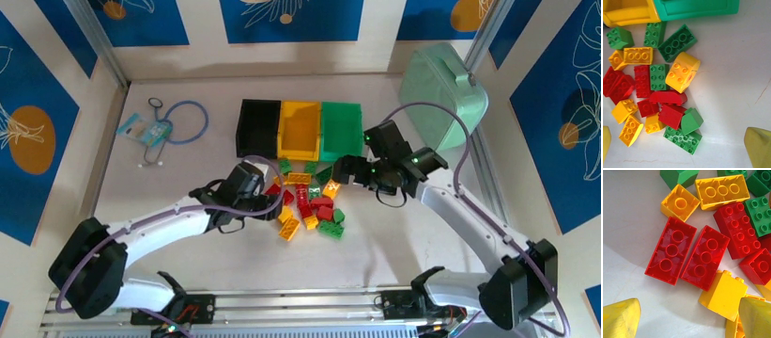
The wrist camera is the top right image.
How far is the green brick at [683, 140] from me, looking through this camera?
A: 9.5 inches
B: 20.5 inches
A: 9.5 inches

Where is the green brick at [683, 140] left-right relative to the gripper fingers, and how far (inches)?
right by 0.4 inches

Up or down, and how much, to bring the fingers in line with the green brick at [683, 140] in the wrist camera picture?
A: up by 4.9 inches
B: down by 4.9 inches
B: down by 4.9 inches

